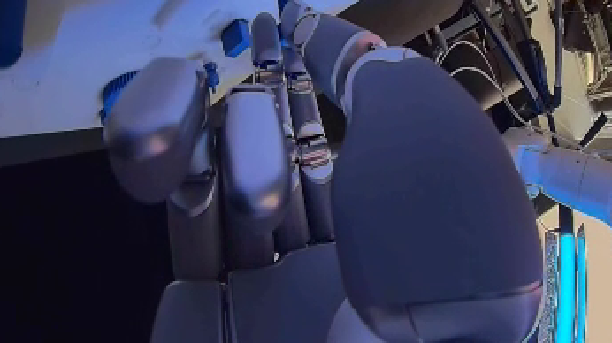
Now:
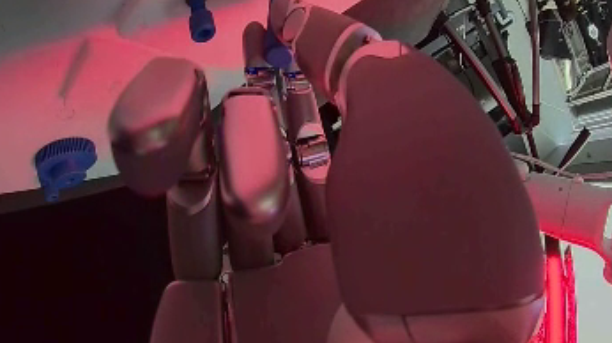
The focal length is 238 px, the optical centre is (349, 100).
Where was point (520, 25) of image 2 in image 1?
[544, 12]
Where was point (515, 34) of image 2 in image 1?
[539, 21]
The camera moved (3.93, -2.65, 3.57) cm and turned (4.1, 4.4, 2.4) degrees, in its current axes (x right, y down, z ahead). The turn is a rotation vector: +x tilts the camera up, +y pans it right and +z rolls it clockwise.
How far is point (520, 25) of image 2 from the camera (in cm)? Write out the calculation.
Match in image 1: (544, 12)
Lens distortion: too large to triangulate
Depth by eye ≈ 233.3 cm
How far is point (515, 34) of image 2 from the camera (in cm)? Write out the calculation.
Match in image 1: (539, 21)
Lens distortion: too large to triangulate
Depth by eye ≈ 236.6 cm
